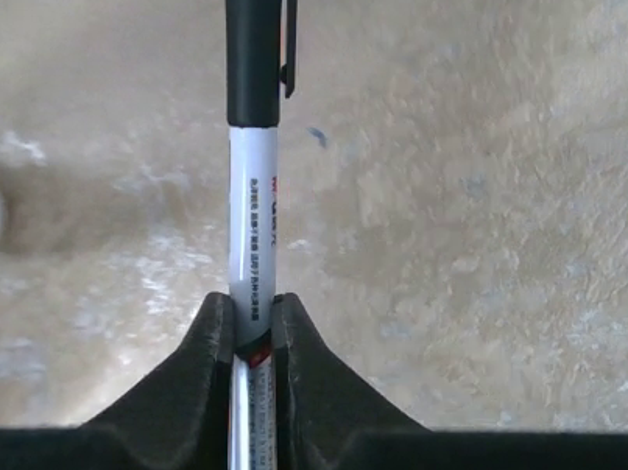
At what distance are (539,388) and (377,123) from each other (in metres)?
0.088

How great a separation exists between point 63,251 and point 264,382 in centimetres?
15.2

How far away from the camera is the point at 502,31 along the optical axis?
0.188 meters

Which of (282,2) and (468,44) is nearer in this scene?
(282,2)

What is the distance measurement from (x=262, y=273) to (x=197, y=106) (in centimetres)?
9.0

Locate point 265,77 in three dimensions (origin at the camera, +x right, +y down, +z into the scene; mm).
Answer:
(-10, -31, 134)

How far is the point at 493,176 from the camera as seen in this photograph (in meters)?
0.192

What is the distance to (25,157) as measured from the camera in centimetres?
23.0

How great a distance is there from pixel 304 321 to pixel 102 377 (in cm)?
12.1

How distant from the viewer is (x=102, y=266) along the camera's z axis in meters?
0.226

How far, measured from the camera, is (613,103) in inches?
7.21

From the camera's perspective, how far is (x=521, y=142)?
0.622ft

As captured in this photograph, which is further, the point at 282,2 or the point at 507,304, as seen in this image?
the point at 507,304

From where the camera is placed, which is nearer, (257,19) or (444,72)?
(257,19)

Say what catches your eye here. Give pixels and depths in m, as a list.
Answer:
- capped marker (256,87): 0.134 m

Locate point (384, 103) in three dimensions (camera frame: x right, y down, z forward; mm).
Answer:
(20, -38, 198)

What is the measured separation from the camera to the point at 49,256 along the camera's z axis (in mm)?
231

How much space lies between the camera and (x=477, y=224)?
7.66 inches
